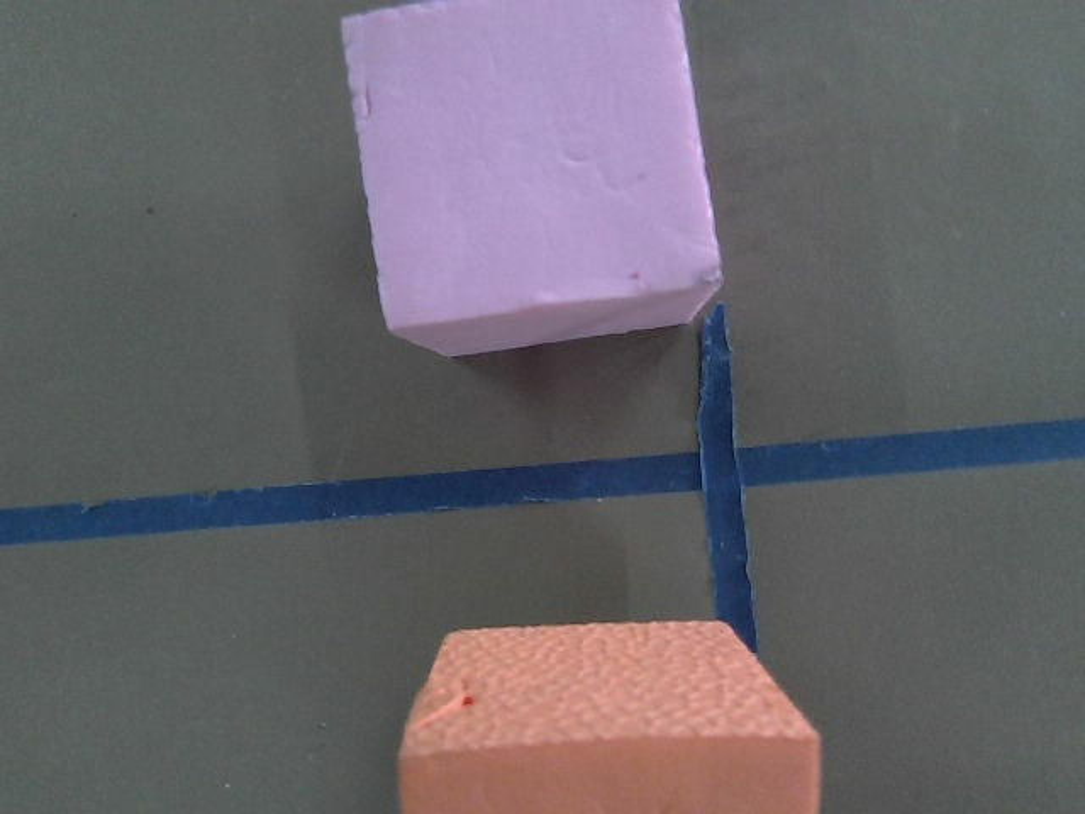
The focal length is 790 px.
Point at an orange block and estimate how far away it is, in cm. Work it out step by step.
Position in the image: (656, 716)
Edges: (409, 718), (804, 718)
Span in the image = 804 − 409 = 395 px
Physical span ≈ 5.3 cm
Depth = focal length × physical span ÷ span in the image = 790 × 5.3 ÷ 395 = 10.6 cm
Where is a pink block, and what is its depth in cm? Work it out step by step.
Position in the image: (529, 139)
Edges: (367, 190), (699, 141)
Span in the image = √((699 − 367)² + (190 − 141)²) = 336 px
Physical span ≈ 6.1 cm
Depth = focal length × physical span ÷ span in the image = 790 × 6.1 ÷ 336 = 14.3 cm
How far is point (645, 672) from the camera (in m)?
0.118
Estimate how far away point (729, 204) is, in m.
0.199
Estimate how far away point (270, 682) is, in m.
0.203
